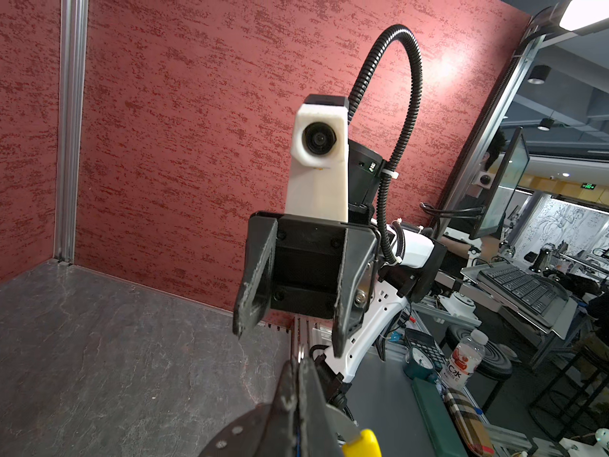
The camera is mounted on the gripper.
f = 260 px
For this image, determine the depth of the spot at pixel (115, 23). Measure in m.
Estimated at 0.590 m.
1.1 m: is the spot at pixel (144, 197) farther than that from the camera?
no
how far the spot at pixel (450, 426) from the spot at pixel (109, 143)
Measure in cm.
It's about 111.2 cm.
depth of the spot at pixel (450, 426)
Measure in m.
Close to 0.650 m.
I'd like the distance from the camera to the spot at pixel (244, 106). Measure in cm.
65.4 cm or so.
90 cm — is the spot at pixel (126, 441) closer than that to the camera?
yes
